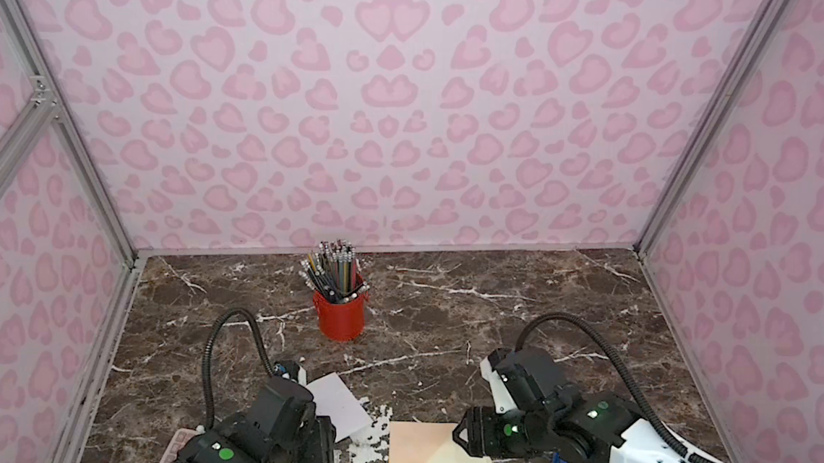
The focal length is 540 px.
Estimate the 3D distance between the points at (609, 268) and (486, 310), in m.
0.314
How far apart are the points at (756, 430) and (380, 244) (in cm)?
80.0
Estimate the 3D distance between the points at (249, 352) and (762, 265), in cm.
93.0
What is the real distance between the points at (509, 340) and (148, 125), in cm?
81.4
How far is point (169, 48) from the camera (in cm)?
91.8
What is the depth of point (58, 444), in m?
0.991
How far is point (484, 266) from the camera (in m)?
1.204
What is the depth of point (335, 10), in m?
0.886
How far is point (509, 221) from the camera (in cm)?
122.6
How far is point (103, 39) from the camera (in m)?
0.903
